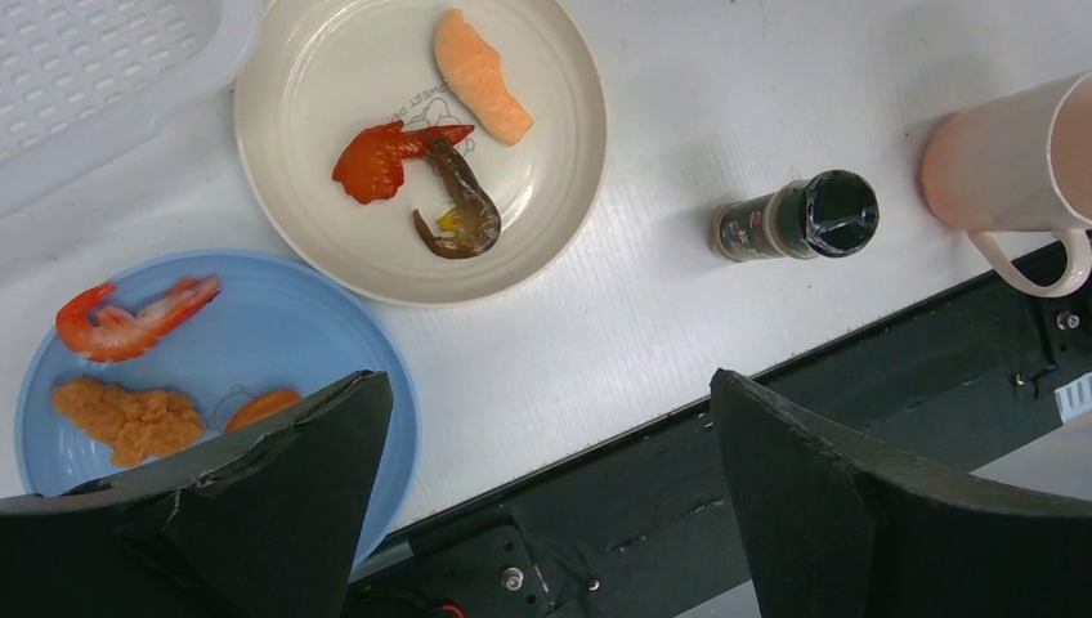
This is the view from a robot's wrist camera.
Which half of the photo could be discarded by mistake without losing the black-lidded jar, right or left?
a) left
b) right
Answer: a) left
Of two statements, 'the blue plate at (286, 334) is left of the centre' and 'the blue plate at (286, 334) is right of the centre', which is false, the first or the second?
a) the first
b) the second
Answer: b) the second
